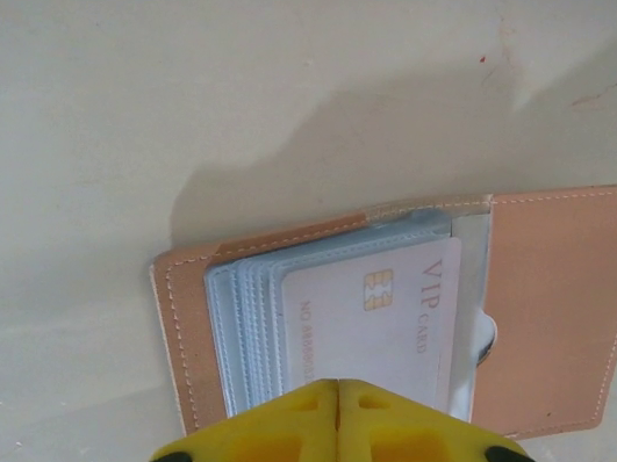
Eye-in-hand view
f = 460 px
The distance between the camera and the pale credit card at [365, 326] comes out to 122mm.
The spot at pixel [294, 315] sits 114mm from the camera.
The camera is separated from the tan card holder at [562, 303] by 164mm.
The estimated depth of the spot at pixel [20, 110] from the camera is 93mm.
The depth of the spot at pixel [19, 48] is 90mm.
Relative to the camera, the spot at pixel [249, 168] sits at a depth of 116mm.
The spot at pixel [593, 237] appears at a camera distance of 161mm.
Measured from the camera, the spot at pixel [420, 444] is 70mm away.
